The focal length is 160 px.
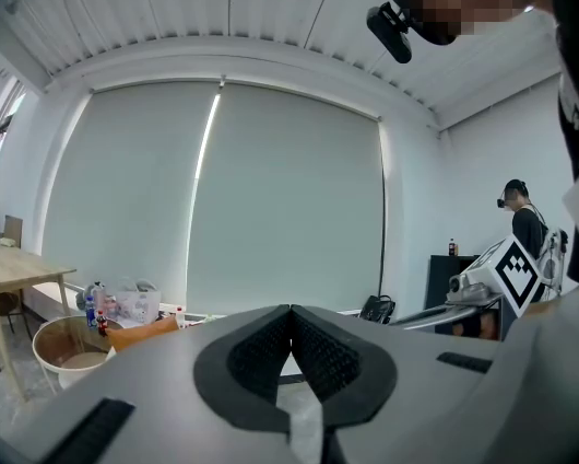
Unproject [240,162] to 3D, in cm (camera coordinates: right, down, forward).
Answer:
(-38.2, -54.3, 120.2)

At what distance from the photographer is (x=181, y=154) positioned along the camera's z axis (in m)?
1.131

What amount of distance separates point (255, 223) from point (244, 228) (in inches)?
3.44

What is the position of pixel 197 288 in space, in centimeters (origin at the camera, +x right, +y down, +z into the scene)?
(-67.4, 42.0, 109.7)

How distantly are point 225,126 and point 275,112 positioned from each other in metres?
0.472

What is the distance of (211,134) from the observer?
1148 millimetres

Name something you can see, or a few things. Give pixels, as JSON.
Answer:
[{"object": "cushion", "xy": [144, 329]}]

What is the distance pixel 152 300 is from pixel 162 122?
4.945ft

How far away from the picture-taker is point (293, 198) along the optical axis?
1.296 meters

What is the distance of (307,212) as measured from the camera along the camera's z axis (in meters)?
1.320

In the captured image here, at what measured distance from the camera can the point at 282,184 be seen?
127.7cm

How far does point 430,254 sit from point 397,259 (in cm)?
46.2

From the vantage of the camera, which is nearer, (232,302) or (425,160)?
(232,302)

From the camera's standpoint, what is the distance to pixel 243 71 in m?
1.111

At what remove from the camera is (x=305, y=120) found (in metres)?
1.349

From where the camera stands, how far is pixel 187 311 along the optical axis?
42.08 inches

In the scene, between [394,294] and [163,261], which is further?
[394,294]
